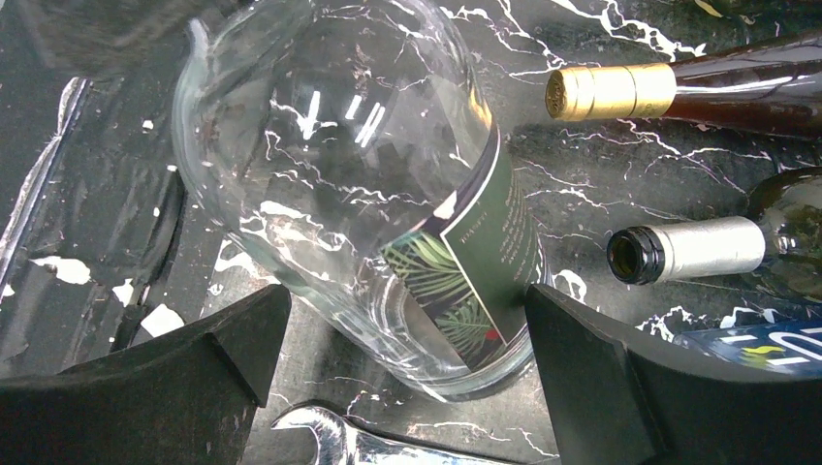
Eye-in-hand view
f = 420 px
Prompt: If only the left half of the picture were kept, would the gold-foiled wine bottle seen at column 745, row 87 be cropped out?
Response: yes

Prompt: Would a robot that believes the wrench seen at column 349, row 446 is further right than the gold-foiled wine bottle seen at column 745, row 87 in this view be mistaken?
Response: yes

Prompt: Does moving the green wine bottle seen at column 763, row 244 to the image centre require increasing its x-coordinate?
Response: no

Prompt: Measuring each object's horizontal distance from the right edge of the image, which is farther, the wrench seen at column 349, row 446 or the green wine bottle seen at column 763, row 244?
Response: the wrench

